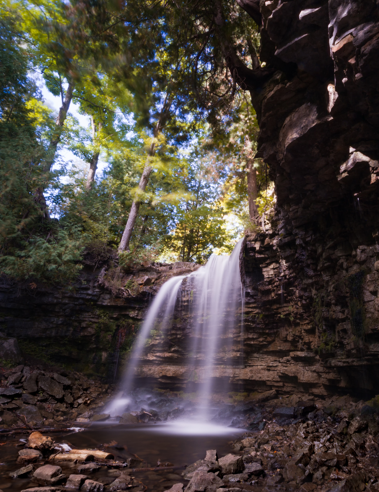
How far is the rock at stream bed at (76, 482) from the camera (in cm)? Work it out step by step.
Endpoints: (65, 487), (87, 477)
True span ≈ 37.8 cm
Apparent span = √((87 - 65)² + (487 - 477)²) = 24 px
Focal length ≈ 270 px
Distance = focal length · true span / apparent span = 270 · 37.8 / 24 = 425.2 cm
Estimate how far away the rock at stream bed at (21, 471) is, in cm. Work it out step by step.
Endpoints: (9, 476), (32, 464)
True span ≈ 41.8 cm
Apparent span = √((32 - 9)² + (476 - 464)²) = 26 px
Distance = focal length · true span / apparent span = 270 · 41.8 / 26 = 434.1 cm
